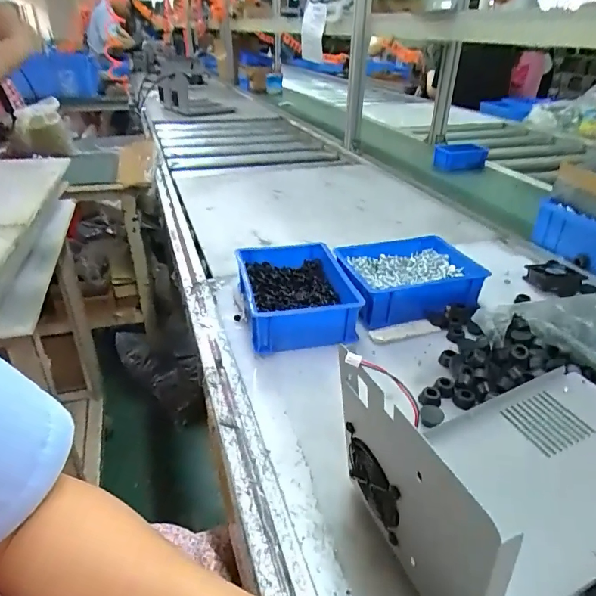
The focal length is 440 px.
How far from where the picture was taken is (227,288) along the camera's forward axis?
0.714m

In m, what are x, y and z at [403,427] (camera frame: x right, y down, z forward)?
(0.062, 0.076, 0.259)

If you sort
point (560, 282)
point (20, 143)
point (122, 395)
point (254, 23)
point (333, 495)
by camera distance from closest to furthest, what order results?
1. point (333, 495)
2. point (560, 282)
3. point (20, 143)
4. point (122, 395)
5. point (254, 23)

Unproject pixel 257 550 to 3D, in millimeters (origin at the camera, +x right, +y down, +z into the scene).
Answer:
(-33, 203, 356)

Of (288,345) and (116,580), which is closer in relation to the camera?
(116,580)

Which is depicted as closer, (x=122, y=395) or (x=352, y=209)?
(x=352, y=209)

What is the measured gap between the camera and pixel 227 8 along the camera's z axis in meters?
2.167

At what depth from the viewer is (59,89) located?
196.0cm

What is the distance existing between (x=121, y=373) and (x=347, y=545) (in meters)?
1.347

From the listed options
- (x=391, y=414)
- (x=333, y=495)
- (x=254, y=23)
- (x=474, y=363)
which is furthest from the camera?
(x=254, y=23)

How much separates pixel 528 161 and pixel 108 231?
5.121ft

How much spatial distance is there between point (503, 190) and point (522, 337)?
849 mm

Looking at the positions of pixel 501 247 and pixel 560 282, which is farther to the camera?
pixel 501 247

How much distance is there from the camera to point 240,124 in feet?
6.763

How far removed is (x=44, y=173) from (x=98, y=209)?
630 millimetres

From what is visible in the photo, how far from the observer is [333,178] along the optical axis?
1.195 meters

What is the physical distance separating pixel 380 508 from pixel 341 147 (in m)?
1.432

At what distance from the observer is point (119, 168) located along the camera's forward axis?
4.099ft

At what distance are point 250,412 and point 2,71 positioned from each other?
4.327 ft

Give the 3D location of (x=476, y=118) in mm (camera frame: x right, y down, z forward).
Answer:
(923, -927, 2288)

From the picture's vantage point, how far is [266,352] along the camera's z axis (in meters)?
0.572

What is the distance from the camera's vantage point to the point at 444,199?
3.879 ft

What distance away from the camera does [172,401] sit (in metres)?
1.465
